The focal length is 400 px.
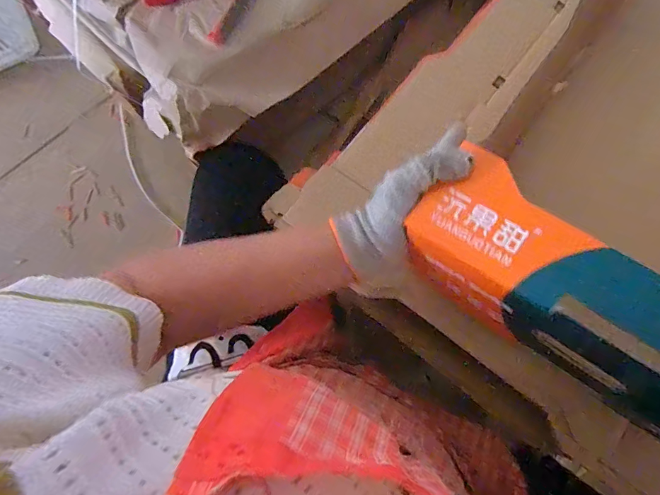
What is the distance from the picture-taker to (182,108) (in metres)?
0.45

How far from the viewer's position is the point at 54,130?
39.48 inches

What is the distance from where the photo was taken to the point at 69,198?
0.94m

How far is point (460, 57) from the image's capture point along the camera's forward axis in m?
0.49

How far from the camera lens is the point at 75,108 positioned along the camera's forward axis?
3.309 ft

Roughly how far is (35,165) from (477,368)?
1081 millimetres

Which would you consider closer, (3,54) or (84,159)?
(84,159)

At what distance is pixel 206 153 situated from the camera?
46.8cm

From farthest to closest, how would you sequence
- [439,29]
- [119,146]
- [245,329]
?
[119,146], [439,29], [245,329]

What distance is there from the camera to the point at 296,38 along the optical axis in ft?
1.52

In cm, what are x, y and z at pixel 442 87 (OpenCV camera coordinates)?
(14.3, -20.3, 47.9)

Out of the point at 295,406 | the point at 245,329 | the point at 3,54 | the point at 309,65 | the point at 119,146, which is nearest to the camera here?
the point at 295,406

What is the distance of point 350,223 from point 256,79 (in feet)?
0.82

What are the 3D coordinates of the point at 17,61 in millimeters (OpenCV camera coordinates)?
(-825, -502, 1099)

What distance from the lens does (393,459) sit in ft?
0.71

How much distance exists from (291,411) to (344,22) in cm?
45.8

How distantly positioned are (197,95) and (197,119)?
0.082ft

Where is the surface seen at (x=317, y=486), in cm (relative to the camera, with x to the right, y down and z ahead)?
(-0.4, 10.0, 17.6)

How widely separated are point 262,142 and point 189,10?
0.607ft

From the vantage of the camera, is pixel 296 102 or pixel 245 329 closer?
pixel 245 329

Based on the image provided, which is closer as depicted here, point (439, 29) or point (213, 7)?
point (213, 7)

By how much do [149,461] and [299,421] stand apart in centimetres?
6.4

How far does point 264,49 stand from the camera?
459 mm
